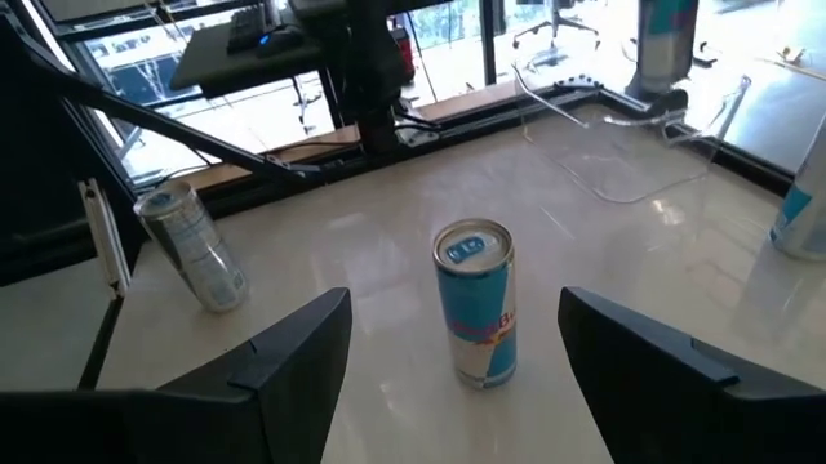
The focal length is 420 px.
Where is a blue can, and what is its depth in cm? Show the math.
Location: (474, 242)
Edge pixels: (443, 305), (514, 303)
Span in pixels = √((514 - 443)² + (305 - 303)²) = 71 px
Real span ≈ 4.7 cm
Distance from the camera = focal length × real span / span in pixels = 420 × 4.7 / 71 = 27.8 cm
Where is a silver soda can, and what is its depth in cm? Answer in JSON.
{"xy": [798, 231], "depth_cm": 36.6}
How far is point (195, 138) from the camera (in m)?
0.530
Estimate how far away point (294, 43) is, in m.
1.026
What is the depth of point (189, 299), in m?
0.473
